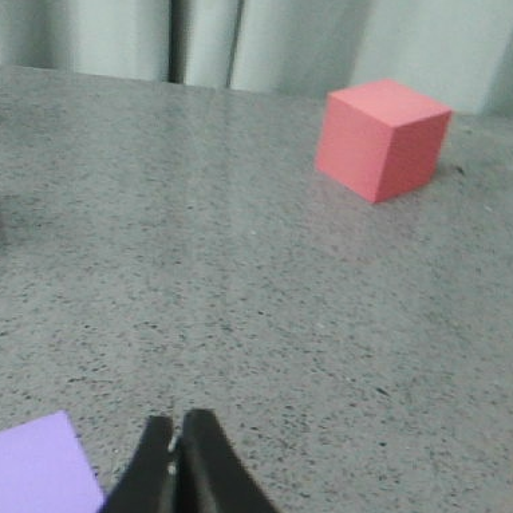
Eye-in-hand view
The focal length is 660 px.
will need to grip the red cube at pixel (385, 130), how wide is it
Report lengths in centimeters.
8.6 cm.
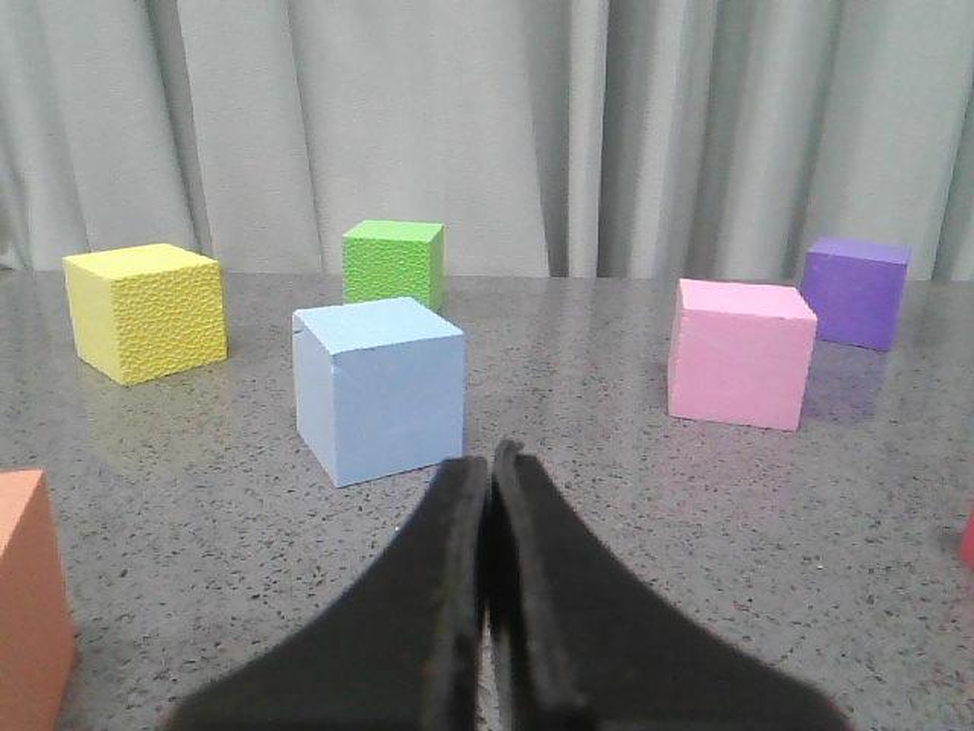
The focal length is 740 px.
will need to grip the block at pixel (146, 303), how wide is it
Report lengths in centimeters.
8.1 cm.
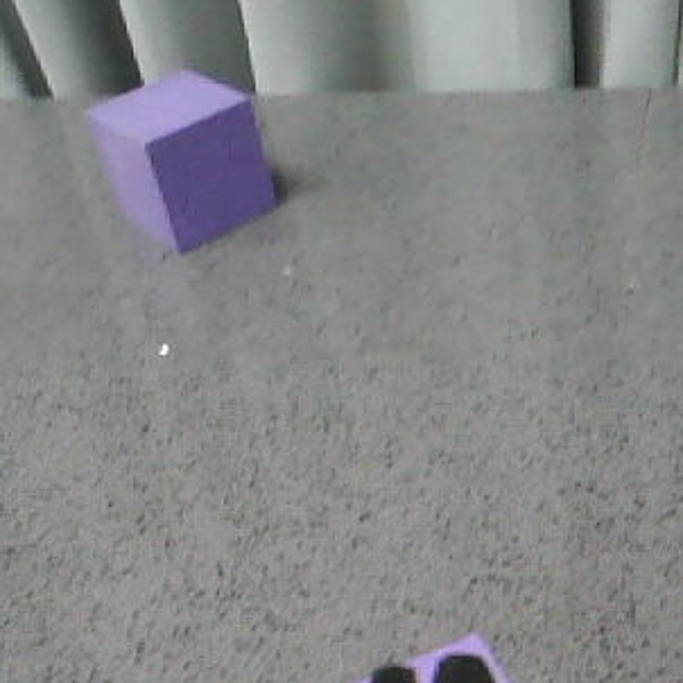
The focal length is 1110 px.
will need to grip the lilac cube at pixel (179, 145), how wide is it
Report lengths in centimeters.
7.9 cm.
